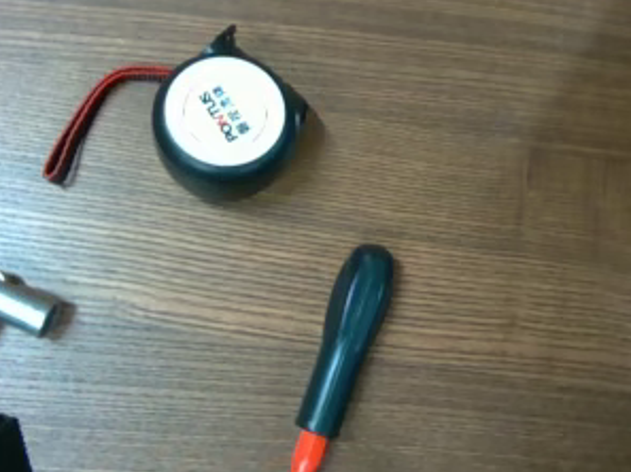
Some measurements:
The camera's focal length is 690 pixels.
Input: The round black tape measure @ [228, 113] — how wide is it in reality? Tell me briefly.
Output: Around 53 mm, I'd say.
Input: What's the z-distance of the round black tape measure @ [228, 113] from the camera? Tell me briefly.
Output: Maybe 256 mm.
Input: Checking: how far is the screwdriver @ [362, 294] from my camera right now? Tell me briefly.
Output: Somewhere near 268 mm.
